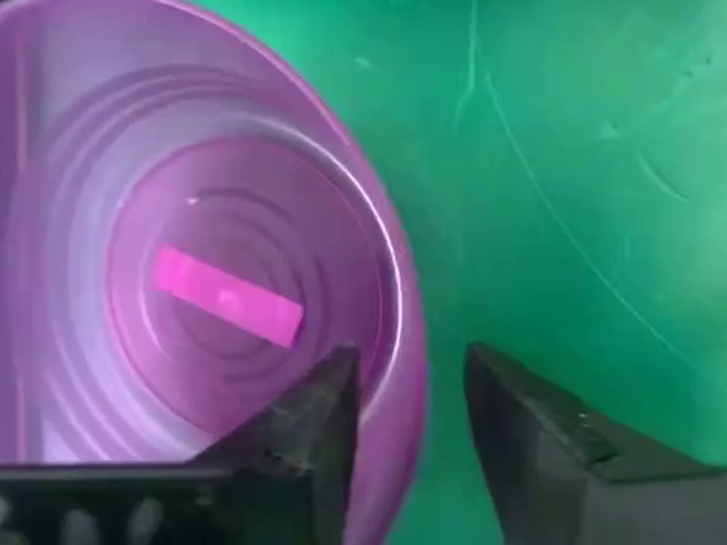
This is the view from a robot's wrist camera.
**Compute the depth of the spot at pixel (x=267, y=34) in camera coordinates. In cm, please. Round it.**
13 cm

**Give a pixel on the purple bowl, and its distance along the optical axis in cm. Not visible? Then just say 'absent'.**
(x=229, y=197), 13 cm

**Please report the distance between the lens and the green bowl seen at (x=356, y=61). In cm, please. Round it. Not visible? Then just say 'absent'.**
absent

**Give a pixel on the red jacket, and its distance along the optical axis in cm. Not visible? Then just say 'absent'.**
absent

